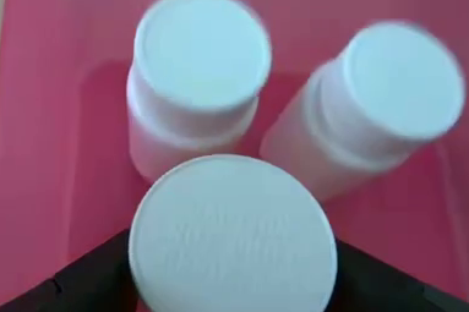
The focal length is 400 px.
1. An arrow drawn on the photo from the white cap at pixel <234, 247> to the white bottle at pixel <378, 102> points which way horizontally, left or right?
right
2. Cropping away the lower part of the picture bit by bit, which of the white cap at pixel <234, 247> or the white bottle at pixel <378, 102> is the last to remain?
the white bottle
